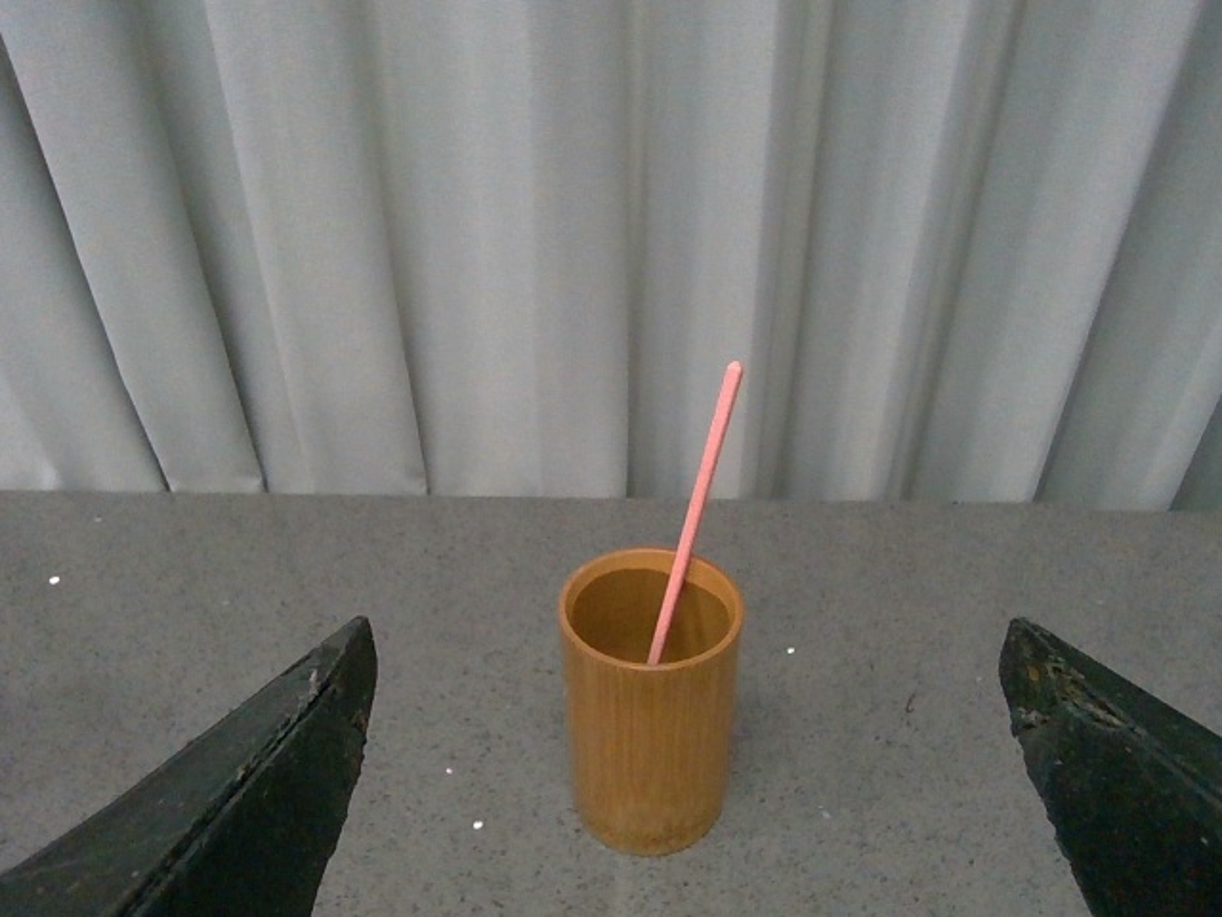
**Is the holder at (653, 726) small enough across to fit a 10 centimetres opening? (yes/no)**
Yes

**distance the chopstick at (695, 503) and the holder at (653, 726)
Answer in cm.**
Approximately 10.3 centimetres

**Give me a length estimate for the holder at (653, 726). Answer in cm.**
Approximately 14.9 centimetres

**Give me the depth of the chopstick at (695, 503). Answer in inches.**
Approximately 14.2 inches

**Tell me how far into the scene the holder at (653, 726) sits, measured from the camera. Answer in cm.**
Approximately 32.4 centimetres

